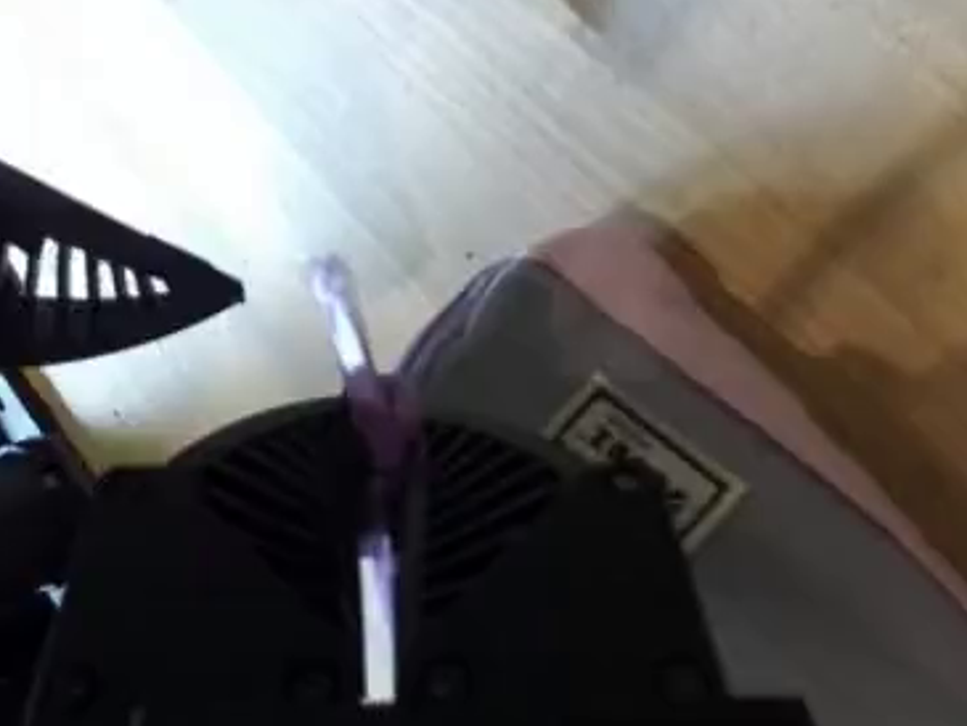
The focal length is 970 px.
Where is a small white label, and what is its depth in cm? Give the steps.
Position in the image: (602, 427)
Edges: (573, 400), (719, 519)
Span in the image = sqrt((719 - 573)^2 + (519 - 400)^2) = 188 px
Physical span: about 4.0 cm
Depth = focal length * physical span / span in the image = 970 * 4.0 / 188 = 20.6 cm
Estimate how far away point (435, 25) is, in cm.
28.0
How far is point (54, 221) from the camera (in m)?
0.21
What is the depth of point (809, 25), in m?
0.22
